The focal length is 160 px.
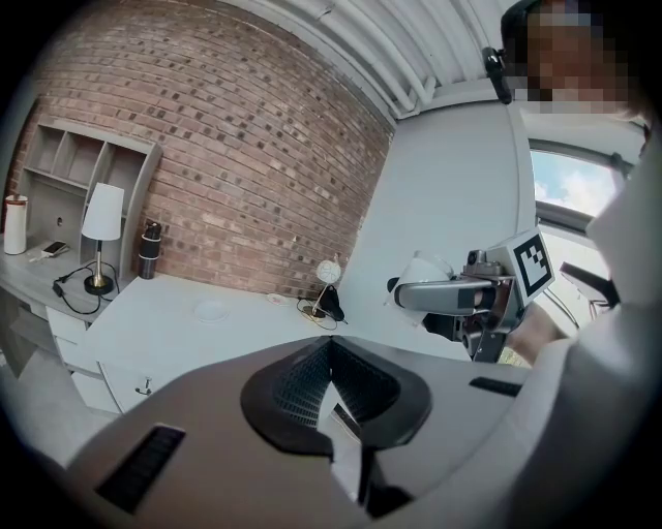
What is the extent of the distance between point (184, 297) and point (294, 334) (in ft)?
1.717

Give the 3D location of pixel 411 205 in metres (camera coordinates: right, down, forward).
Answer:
(0.605, -0.414, 1.039)

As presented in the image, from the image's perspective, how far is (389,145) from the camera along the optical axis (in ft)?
4.104

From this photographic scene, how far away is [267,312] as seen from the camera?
29.93 inches

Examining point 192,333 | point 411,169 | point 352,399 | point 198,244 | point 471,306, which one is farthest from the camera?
point 411,169

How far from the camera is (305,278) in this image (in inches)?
43.61

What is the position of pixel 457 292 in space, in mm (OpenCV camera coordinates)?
(122, 30, 123)

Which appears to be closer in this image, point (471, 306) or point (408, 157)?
point (471, 306)

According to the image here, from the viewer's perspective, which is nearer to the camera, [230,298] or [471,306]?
[471,306]

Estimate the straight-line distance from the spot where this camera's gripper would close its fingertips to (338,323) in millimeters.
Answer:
930

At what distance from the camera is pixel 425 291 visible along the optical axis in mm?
136

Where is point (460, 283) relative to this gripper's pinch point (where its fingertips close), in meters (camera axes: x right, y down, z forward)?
(0.119, -0.032, 0.014)

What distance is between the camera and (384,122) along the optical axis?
114.4 centimetres

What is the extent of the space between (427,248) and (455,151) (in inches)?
32.15

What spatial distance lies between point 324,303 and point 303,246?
41.5 centimetres

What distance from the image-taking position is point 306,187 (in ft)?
3.041

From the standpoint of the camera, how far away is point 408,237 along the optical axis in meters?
1.012

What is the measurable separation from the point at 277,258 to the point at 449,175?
1316mm

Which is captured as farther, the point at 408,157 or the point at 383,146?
the point at 383,146

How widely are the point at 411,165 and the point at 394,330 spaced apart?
1.272 metres

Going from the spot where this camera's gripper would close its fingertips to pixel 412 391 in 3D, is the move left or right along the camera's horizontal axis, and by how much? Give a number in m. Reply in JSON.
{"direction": "right", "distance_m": 0.025}

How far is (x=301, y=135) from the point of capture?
80.4cm

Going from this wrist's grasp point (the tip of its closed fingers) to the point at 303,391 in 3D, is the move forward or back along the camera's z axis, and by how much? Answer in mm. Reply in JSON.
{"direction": "back", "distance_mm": 36}

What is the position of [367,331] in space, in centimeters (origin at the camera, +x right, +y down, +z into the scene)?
(27.5, 49.7, 103.8)

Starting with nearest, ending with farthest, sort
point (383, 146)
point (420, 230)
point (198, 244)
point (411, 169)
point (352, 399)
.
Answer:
point (352, 399) < point (198, 244) < point (420, 230) < point (411, 169) < point (383, 146)

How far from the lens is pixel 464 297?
0.121m

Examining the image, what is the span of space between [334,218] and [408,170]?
2.442 feet
